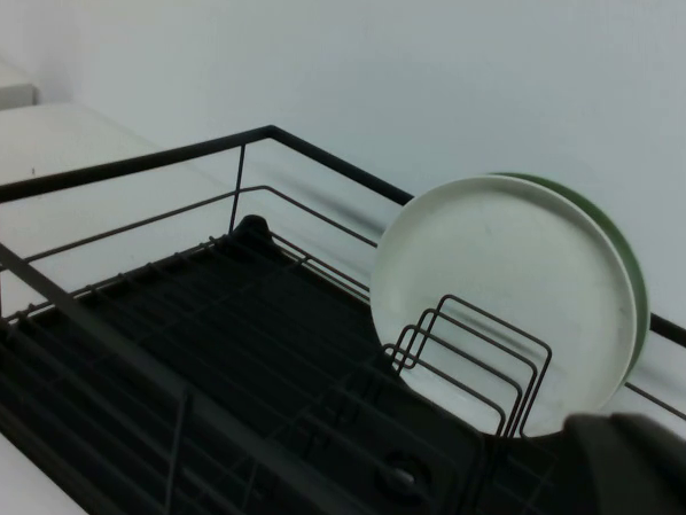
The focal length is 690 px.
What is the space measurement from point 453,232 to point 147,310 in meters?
0.23

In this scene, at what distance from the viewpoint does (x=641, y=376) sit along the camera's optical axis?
581 millimetres

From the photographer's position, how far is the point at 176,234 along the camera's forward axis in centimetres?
59.5

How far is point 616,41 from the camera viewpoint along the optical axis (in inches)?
20.09

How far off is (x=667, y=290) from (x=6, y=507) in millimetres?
481

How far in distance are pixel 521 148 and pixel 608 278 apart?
15.3 cm

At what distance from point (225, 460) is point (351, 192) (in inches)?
12.49

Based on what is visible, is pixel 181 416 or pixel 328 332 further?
pixel 328 332

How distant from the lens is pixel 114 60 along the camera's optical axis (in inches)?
30.04

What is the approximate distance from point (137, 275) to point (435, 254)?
0.23m

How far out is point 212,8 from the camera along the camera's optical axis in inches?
27.64

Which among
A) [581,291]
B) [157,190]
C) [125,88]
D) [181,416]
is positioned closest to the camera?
[181,416]

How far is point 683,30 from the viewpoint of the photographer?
19.09 inches

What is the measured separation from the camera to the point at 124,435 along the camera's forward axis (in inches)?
15.27

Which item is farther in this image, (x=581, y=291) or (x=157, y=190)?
(x=157, y=190)

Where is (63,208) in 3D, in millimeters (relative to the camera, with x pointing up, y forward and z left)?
(39, 541, 219)

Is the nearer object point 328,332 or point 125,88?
point 328,332

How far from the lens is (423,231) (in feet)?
1.76

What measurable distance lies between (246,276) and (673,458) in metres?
0.48

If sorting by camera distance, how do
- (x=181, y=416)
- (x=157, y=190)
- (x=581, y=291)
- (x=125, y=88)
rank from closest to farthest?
(x=181, y=416)
(x=581, y=291)
(x=157, y=190)
(x=125, y=88)

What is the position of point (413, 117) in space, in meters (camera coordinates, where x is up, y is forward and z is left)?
(0.125, 0.620, -0.063)

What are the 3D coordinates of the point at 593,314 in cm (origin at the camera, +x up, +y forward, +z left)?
(-3.9, 47.3, -17.0)

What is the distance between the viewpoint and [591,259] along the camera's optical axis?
18.54 inches
